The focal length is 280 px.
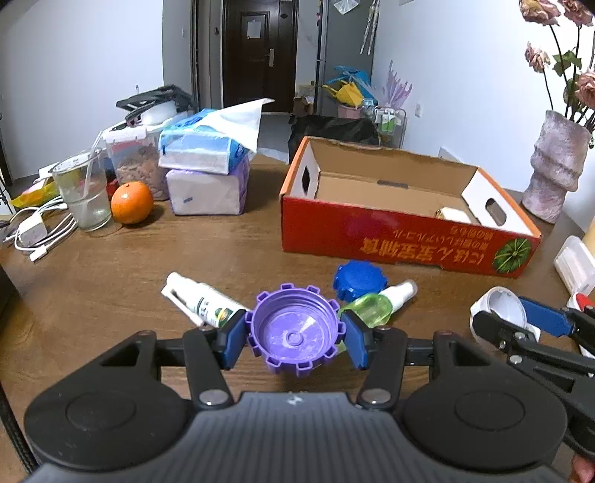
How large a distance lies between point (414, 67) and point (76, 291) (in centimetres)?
214.7

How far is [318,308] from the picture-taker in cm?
15.8

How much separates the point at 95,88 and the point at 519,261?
320.0cm

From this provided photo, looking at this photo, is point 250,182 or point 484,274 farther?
point 250,182

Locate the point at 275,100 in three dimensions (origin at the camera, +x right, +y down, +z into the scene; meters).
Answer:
(-0.340, -2.439, 4.149)

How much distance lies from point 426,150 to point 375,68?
1.437m

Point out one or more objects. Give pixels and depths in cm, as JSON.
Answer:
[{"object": "purple cap", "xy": [295, 332], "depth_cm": 15.0}]

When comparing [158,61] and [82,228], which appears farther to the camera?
[158,61]

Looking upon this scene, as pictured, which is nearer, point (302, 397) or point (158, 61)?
point (302, 397)

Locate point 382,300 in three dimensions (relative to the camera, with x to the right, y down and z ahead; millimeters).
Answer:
(75, 45, 231)

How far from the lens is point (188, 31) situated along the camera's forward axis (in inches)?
89.81

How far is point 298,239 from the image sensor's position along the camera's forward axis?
0.305 metres

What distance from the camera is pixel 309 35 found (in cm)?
345.3

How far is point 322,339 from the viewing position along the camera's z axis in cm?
14.6

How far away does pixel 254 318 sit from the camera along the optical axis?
0.467 ft

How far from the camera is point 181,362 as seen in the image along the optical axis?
0.094 metres

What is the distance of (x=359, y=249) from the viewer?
0.987 ft

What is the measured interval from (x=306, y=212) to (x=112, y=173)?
345mm
